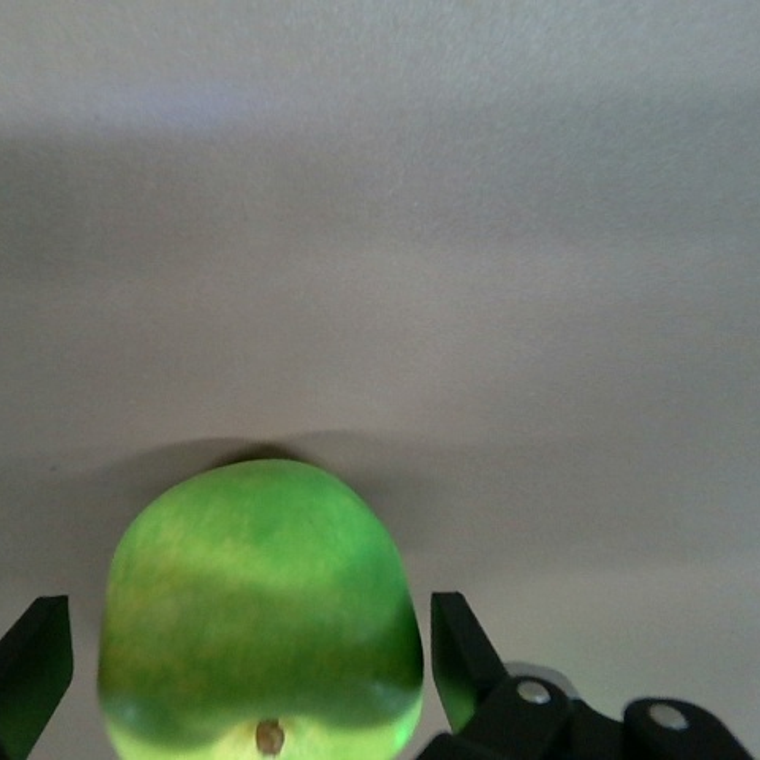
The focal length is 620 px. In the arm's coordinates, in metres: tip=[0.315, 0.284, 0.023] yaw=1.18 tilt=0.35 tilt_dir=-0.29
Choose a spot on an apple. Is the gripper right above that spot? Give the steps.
Apple: at (262, 640)
Where the gripper would land: (252, 533)
Gap right in the image ≈ 0.003 m
Gap up in the image ≈ 0.026 m, after correcting for the viewing angle (in raw pixels, the point is below the landing spot)
Image right, in the arm's axes = (cos(yaw), sin(yaw)) = (cos(1.18), sin(1.18)) = (0.381, 0.925)
Image up, in the arm's axes = (-sin(yaw), cos(yaw)) = (-0.925, 0.381)
Move = gap right * image right + gap up * image up = 0.003 * (0.381, 0.925) + 0.026 * (-0.925, 0.381) = (-0.023, 0.013) m
Target = tip + move = (0.315, 0.284) + (-0.023, 0.013) = (0.292, 0.297) m
Distance to move = sqrt((-0.023)^2 + 0.013^2) = 0.026 m
Lined up (within 0.02 m)? 0.026 >= 0.02, so no
